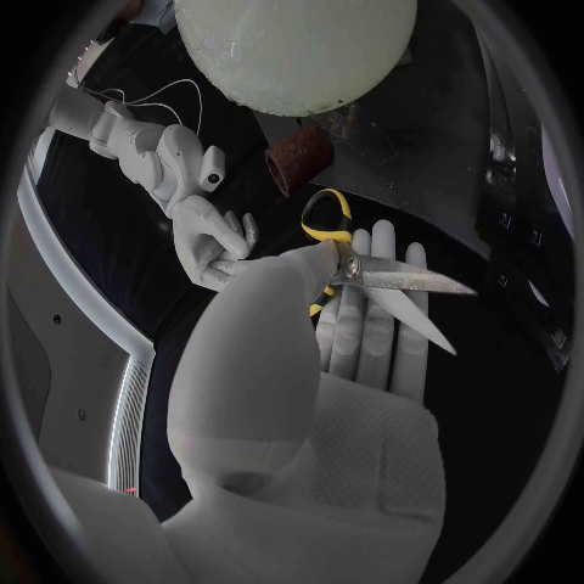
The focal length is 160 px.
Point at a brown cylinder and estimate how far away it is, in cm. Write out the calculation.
Location: (295, 161)
Edge pixels: (286, 138), (314, 176)
Span in pixels = √((314 − 286)² + (176 − 138)²) = 47 px
Physical span ≈ 7.5 cm
Depth = focal length × physical span ÷ span in pixels = 160 × 7.5 ÷ 47 = 25.5 cm
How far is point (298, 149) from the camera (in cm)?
23.9
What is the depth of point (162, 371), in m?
0.933
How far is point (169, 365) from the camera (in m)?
0.917
